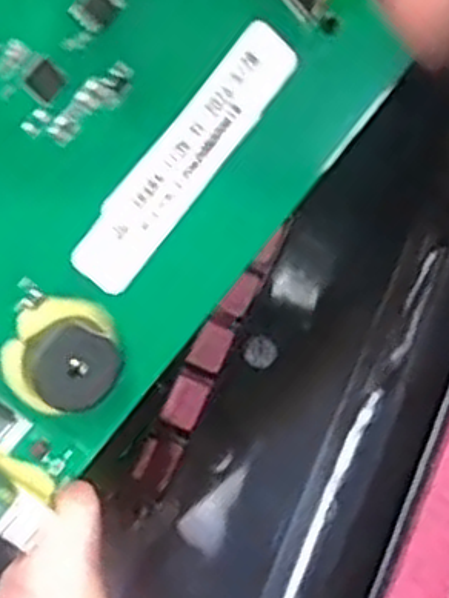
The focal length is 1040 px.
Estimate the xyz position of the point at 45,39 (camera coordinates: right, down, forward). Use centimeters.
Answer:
(-2.6, -3.8, 15.2)

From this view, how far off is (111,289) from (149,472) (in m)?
0.092

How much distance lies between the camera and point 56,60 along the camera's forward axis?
6.01 inches

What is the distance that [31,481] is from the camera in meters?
0.164

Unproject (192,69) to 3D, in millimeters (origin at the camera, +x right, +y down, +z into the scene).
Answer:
(-5, -36, 163)

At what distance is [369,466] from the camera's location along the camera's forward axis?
0.243 m

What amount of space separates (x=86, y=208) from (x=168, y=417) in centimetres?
9.9

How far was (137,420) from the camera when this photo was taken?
0.248m

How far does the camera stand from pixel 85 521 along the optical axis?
0.526 feet

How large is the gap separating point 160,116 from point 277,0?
27mm

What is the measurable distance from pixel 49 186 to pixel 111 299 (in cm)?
2.1

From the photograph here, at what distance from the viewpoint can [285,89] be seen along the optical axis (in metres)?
0.171

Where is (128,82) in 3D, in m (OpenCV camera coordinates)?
(-0.015, -0.033, 0.158)

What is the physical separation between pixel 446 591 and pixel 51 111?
153 mm

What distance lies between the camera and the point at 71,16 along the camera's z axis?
152 millimetres

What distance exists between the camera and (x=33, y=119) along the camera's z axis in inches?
6.03

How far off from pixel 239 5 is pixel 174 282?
1.81 inches

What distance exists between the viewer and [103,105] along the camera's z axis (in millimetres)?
157
